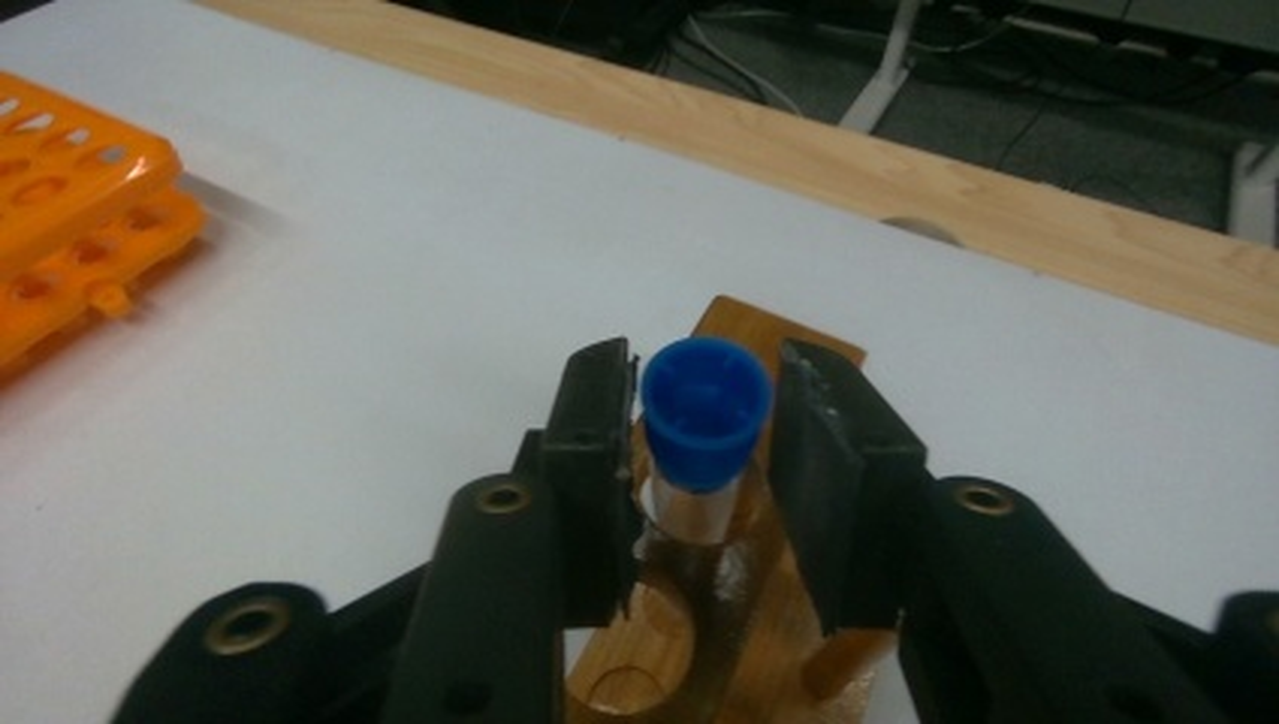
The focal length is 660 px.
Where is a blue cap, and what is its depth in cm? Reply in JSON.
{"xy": [704, 387], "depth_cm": 7.1}
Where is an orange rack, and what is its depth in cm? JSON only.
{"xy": [101, 218], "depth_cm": 23.3}
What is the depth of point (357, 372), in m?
0.240
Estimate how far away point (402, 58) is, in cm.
41.8
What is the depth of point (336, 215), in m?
0.294
